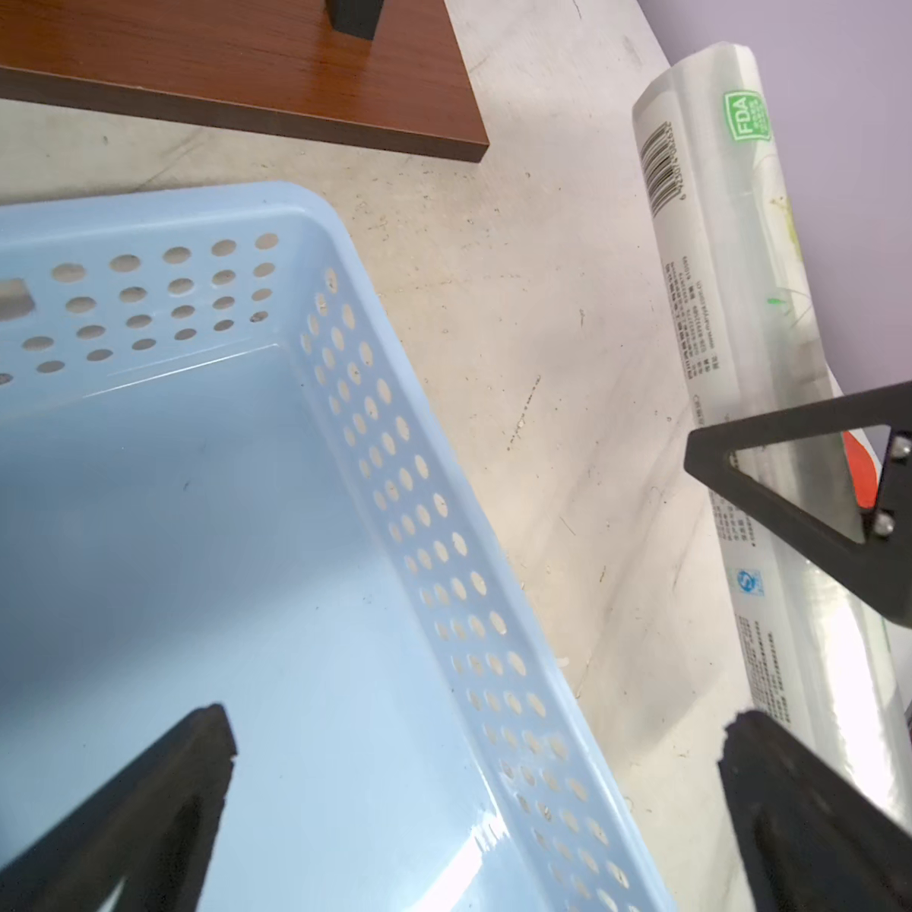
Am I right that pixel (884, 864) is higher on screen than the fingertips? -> No.
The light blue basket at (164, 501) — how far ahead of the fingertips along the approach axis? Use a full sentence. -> The forward distance from the fingertips along the tool axis to the light blue basket at (164, 501) is 112 millimeters.
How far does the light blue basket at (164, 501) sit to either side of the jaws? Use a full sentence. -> Lining my fingers up with the light blue basket at (164, 501) takes a sideways move of 128 millimeters left.
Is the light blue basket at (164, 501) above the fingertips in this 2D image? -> Yes.
